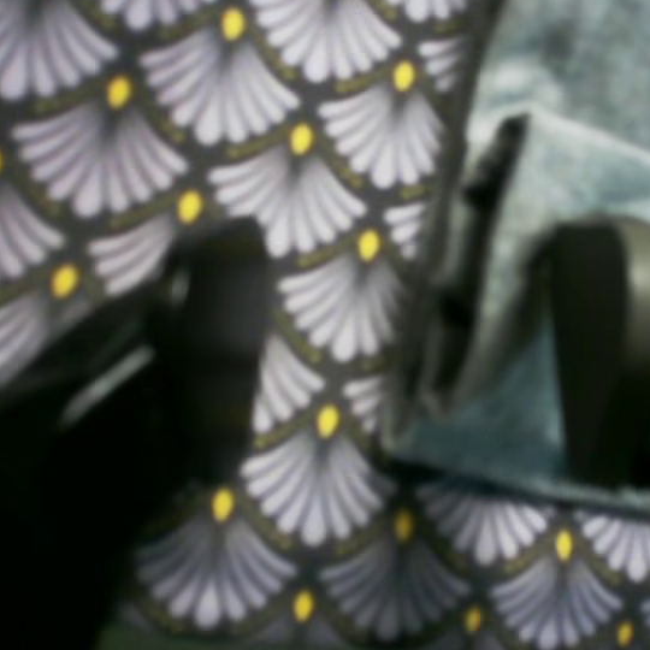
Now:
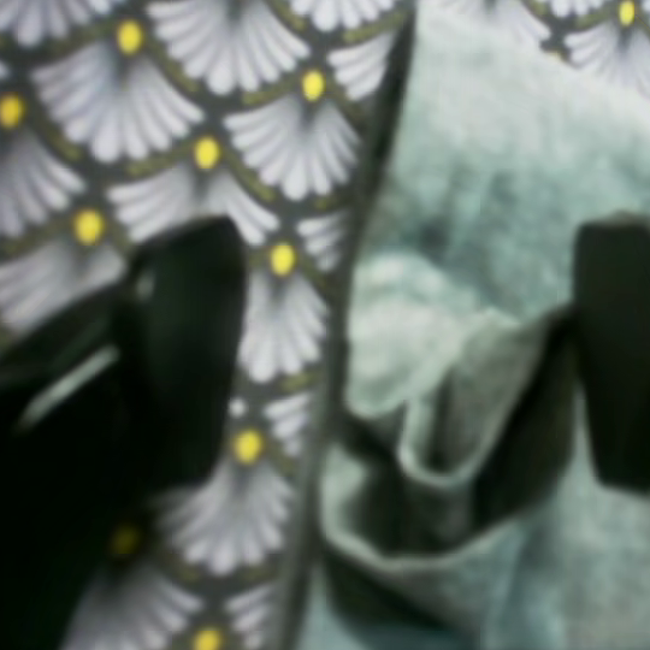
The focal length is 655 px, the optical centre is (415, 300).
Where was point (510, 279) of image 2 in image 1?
[627, 100]
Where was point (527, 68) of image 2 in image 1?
out of view
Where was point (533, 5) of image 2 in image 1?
out of view
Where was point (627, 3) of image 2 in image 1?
out of view
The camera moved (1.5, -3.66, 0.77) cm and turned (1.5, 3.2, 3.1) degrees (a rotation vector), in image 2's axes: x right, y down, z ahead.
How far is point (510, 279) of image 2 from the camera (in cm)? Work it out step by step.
Same point in image 1: (627, 100)
Lens distortion: small
Corrected for the turn = (627, 100) rotated by (-1.5, -3.2, -3.1) degrees = (575, 112)
Parallax in y = 112 - 279 = -167 px
Pixels from centre = 112 - 300 = -188 px
Depth = (focal length * move down - pixels from centre * move ahead) / parallax = (655 * (-3.66) - (-188) * 0.77) / (-167) = (-2397.3 - (-144.76)) / (-167) = -2252.54 / (-167) = 13.5 cm
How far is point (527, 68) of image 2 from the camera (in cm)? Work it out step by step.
Same point in image 1: out of view, so can't triangulate
Depth ~ 12.1 cm
